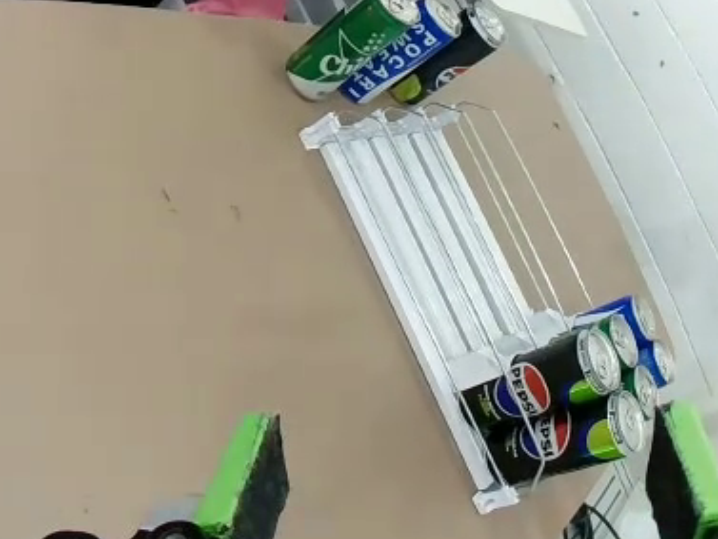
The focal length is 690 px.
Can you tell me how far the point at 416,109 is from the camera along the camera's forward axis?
30.29 inches

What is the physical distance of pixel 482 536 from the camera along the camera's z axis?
1.896 feet

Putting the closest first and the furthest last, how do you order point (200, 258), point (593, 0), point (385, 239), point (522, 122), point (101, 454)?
point (101, 454)
point (200, 258)
point (385, 239)
point (522, 122)
point (593, 0)

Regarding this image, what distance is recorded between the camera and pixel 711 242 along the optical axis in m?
1.838

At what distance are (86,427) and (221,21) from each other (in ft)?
1.254

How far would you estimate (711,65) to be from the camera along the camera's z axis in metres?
1.700

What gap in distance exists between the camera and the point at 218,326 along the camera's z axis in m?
0.466

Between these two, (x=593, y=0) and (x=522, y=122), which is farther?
(x=593, y=0)

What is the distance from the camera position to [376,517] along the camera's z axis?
0.503m

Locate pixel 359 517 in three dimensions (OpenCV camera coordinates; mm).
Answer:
(0, 183, 490)

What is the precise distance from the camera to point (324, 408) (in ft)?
1.671

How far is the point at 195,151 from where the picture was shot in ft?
1.673

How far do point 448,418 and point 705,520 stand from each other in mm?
516

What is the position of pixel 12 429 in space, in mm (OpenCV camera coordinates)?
(-188, 90, 338)

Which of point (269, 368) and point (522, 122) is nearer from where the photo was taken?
point (269, 368)

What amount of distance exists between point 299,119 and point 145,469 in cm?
34.9

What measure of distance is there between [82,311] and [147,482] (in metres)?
0.110

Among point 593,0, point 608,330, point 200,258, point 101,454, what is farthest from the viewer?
point 593,0

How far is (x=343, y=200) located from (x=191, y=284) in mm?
195

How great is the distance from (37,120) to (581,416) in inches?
18.42

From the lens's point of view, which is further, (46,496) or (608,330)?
(608,330)

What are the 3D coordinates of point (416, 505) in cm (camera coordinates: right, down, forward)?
(4.5, 19.1, 53.6)

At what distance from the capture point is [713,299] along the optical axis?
6.152 feet
